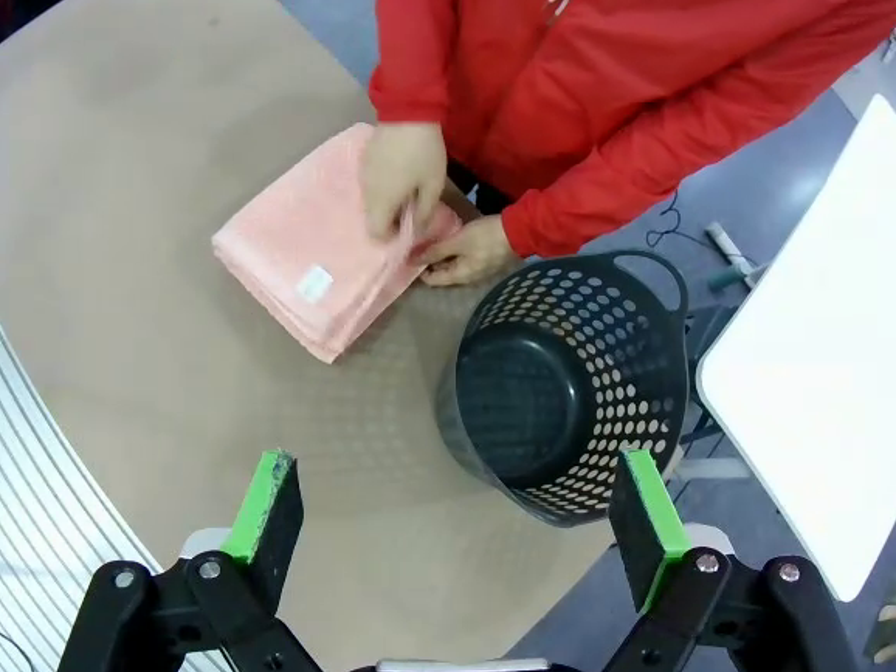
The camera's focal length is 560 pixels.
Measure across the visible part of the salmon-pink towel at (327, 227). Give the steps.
Real span ~ 20.1 cm
Opposite edges: (280, 176), (393, 299)
Span in pixels = sqrt((393 - 280)**2 + (299 - 176)**2) = 167 px
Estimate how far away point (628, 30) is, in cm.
43.5
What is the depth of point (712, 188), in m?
2.034
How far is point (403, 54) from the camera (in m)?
0.524
